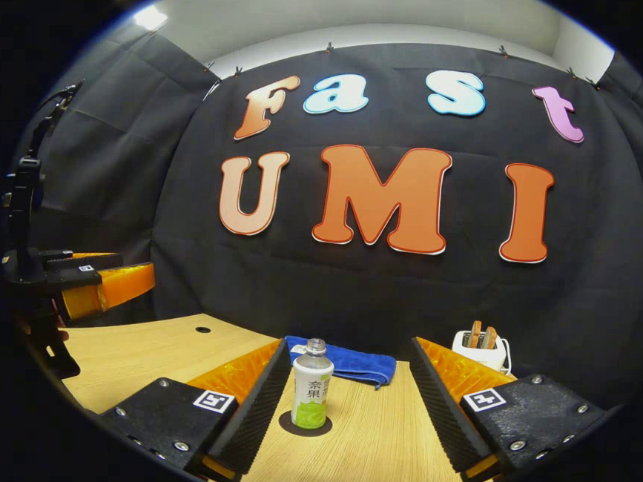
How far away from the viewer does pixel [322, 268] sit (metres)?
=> Around 0.592 m
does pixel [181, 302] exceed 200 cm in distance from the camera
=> No
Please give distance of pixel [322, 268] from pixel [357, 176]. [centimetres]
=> Around 27.4 cm
